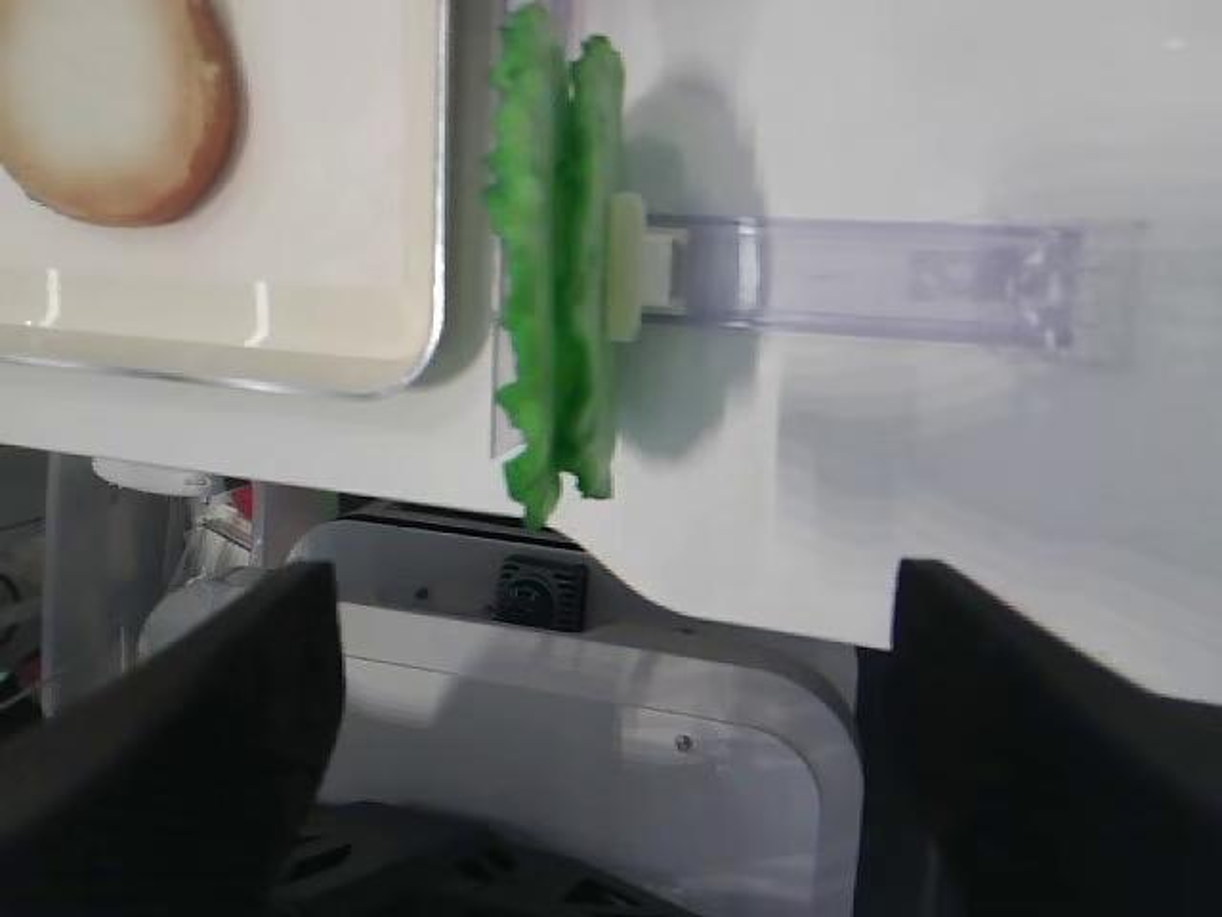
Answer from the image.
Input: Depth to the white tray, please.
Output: Around 321 millimetres
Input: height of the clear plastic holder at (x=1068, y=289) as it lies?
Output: Around 44 millimetres
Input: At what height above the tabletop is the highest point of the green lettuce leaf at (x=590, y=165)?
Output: Around 102 millimetres
